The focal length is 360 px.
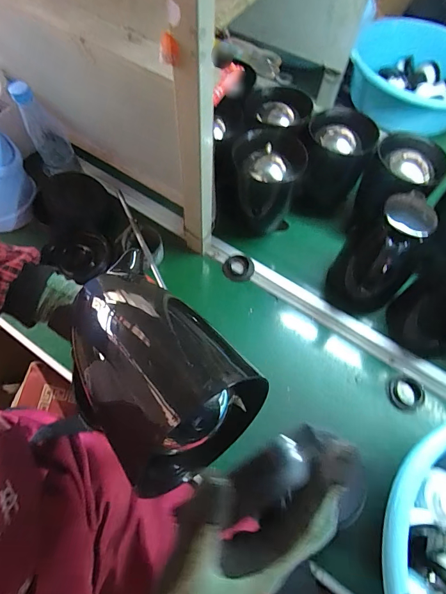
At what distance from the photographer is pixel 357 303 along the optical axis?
66.2 centimetres

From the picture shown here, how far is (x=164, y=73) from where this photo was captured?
0.459 metres

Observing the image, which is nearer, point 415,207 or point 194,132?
point 194,132

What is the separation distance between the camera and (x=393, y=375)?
63.1cm

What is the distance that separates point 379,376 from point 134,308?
0.472 m

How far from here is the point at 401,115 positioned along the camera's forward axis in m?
0.889

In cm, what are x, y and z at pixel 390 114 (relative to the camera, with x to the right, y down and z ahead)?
(44.0, -48.0, 90.6)

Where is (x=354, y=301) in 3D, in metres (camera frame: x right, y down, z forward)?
(0.244, 0.007, 0.661)

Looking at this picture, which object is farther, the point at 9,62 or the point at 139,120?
the point at 9,62

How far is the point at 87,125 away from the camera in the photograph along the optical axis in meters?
0.680

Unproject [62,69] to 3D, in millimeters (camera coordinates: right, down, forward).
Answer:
(-272, -387, 592)

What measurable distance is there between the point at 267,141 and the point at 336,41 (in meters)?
0.447

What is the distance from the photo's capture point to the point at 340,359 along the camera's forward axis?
64.9 centimetres

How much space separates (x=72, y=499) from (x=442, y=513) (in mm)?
478

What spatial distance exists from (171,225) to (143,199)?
0.305 feet

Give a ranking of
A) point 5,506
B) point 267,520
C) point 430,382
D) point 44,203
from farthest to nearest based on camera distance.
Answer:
point 44,203
point 430,382
point 5,506
point 267,520

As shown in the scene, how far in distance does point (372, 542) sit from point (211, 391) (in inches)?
15.60

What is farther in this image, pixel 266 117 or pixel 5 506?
pixel 266 117

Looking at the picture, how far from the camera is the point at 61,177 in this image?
28.25 inches

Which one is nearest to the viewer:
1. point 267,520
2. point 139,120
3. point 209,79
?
point 267,520

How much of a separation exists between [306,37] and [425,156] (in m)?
0.458

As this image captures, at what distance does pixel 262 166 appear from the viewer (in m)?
0.639

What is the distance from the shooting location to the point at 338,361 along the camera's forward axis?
2.128 ft
